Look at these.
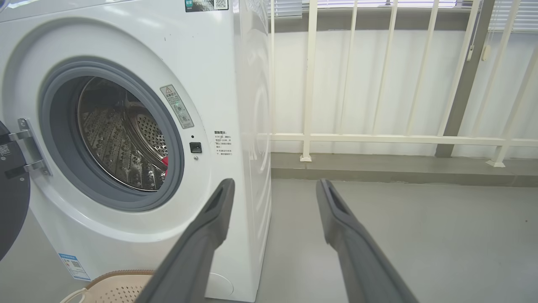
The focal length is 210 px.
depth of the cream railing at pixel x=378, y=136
Roughly 115.9 centimeters.
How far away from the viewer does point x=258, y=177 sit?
Roughly 53.4 centimeters.
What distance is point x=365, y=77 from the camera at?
Roughly 112.4 centimeters.
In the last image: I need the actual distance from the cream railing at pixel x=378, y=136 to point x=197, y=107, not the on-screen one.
Roughly 110.1 centimeters.
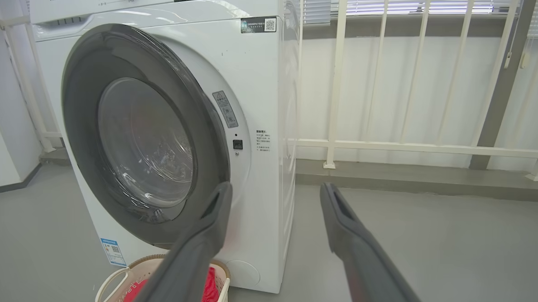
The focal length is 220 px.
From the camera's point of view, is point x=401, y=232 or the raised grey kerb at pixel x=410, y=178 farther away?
The raised grey kerb at pixel x=410, y=178.
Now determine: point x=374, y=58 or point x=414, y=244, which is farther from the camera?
Point x=374, y=58.
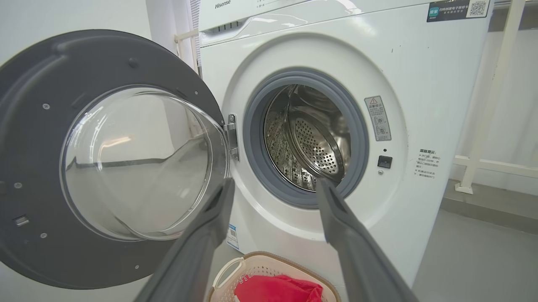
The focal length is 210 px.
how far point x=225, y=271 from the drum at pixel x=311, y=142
Roughly 52.9 centimeters.
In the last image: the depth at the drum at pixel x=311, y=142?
Roughly 81.7 centimeters.
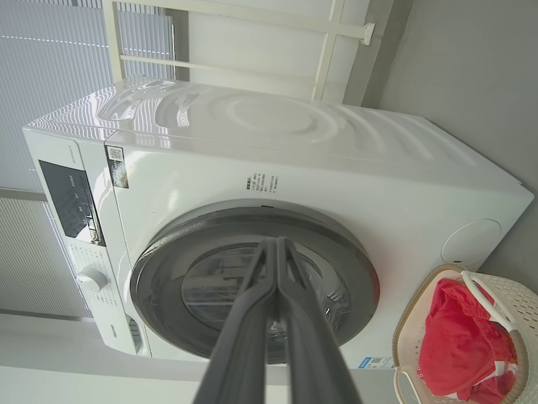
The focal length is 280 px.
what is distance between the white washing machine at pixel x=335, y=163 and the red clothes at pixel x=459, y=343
Roughly 38.2 centimeters.
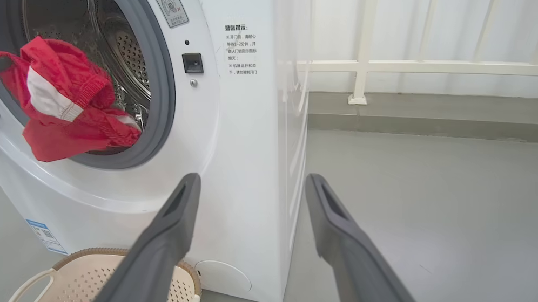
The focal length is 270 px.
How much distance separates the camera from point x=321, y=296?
Roughly 51.9 centimeters.
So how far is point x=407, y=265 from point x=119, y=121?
Roughly 59.7 centimeters.
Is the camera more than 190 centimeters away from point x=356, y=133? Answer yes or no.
No.
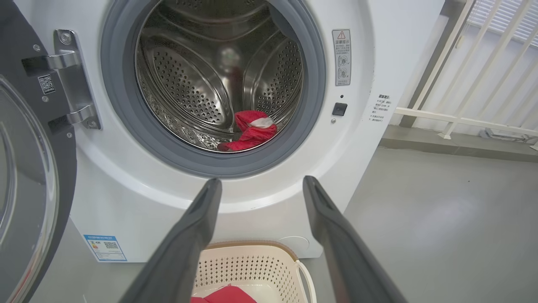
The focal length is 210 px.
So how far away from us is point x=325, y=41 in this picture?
Roughly 28.8 centimeters.
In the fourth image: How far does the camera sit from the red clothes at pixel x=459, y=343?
Roughly 46.8 centimeters.
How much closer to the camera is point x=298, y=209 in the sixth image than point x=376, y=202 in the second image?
68.2 centimeters.
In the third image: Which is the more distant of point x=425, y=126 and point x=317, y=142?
Point x=317, y=142.
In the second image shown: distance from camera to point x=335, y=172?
Roughly 126.7 centimeters.
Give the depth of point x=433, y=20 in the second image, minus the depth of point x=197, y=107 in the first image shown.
71.4 centimeters.
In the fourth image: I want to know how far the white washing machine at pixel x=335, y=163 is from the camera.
Roughly 41.3 centimeters.
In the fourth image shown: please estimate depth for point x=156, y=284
Roughly 48.7 centimeters.
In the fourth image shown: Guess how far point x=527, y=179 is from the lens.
Roughly 46.6 centimeters.
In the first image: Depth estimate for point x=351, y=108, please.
Roughly 119.0 centimeters.
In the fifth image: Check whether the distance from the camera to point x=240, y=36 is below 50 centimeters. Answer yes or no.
Yes.
